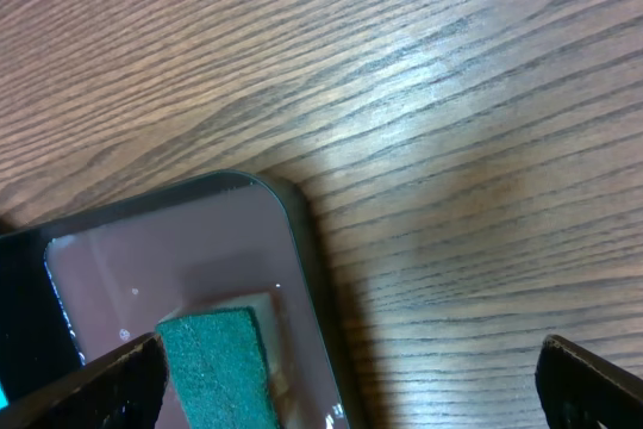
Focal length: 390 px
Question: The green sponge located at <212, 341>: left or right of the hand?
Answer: left

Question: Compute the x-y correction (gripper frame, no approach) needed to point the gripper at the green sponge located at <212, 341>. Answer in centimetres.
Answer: left: 6.5 centimetres; down: 5.8 centimetres

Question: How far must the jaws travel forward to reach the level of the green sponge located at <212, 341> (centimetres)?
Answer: 6.6 centimetres

